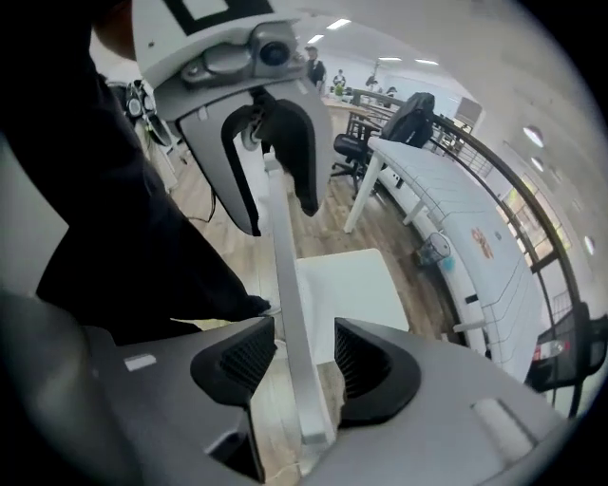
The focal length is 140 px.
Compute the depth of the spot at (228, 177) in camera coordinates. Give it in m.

~0.08 metres

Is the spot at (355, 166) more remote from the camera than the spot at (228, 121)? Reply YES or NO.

YES

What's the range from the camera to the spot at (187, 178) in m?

~1.57 metres

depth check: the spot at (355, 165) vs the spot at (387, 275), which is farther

the spot at (355, 165)

